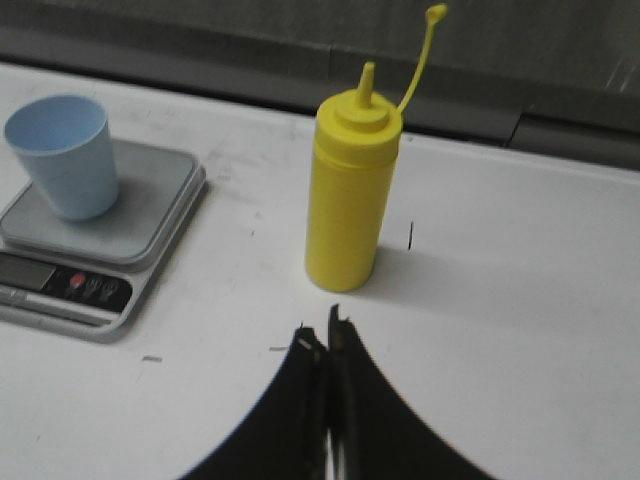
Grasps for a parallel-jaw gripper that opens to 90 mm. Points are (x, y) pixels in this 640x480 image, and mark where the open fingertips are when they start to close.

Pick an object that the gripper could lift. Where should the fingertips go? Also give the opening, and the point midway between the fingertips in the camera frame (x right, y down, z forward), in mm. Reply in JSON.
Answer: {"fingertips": [[307, 107], [415, 114]], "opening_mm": 74, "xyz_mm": [31, -80, 339]}

